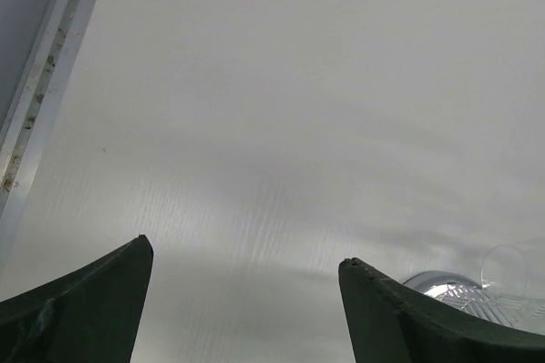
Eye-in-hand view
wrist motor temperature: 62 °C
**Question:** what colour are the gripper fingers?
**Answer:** black

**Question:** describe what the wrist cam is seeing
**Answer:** Two gripper fingers over a mostly bare, pale grey surface, with a metal strip at the upper left and a shiny round object and something clear at the lower right.

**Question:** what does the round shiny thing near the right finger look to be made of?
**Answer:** It looks like shiny metal.

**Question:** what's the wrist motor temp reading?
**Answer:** The wrist motor temperature reads 62 °C.

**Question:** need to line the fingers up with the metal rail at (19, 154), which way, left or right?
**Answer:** left

